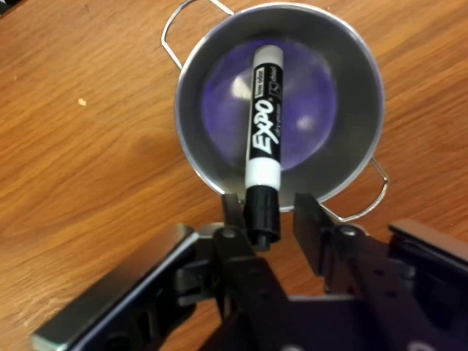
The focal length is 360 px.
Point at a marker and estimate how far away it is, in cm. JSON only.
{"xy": [262, 176], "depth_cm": 16.6}
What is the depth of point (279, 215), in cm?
16.0
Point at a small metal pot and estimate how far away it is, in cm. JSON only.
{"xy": [334, 95], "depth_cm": 20.8}
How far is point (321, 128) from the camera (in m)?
0.22
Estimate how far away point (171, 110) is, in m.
0.24
